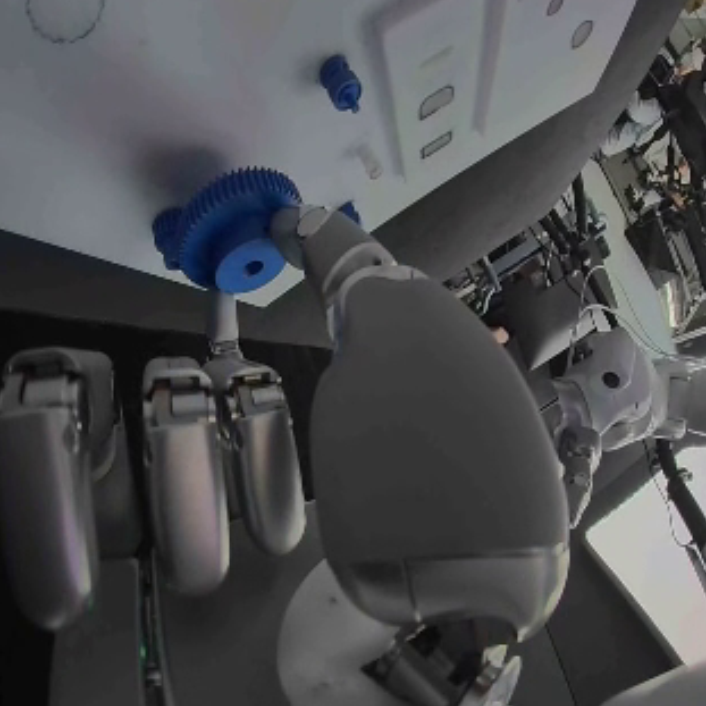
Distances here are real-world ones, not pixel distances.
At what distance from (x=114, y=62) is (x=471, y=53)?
16.1 cm

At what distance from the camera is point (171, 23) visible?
2.34 inches

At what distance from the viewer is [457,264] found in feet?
1.86

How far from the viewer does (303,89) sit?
0.358ft

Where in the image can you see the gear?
[237,228]

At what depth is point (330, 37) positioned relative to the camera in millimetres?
93

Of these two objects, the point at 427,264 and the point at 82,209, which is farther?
the point at 427,264

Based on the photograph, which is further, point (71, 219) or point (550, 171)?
point (550, 171)

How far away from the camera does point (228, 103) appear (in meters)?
0.10

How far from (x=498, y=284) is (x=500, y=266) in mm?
74

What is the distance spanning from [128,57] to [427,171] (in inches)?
7.83

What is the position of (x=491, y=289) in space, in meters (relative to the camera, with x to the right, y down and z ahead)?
(0.670, -0.235, 1.391)

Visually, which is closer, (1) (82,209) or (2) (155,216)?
(1) (82,209)

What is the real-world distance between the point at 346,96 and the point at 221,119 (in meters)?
0.05

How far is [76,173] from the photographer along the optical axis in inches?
3.01

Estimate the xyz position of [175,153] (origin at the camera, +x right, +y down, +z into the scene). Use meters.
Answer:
(-0.072, -0.066, 0.101)

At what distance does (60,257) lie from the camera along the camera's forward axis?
10.3 cm

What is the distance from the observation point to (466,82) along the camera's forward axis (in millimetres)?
143
